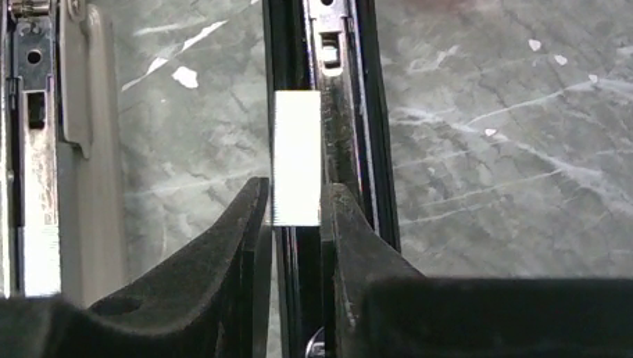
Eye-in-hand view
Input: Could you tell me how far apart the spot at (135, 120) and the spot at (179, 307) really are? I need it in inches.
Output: Approximately 5.3 inches
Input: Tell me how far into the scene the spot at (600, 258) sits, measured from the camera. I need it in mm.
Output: Approximately 208 millimetres
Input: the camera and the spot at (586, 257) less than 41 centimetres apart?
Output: Yes
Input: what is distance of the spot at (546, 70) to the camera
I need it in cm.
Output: Approximately 20.8 centimetres
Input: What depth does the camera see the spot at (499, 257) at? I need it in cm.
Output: Approximately 20.6 centimetres
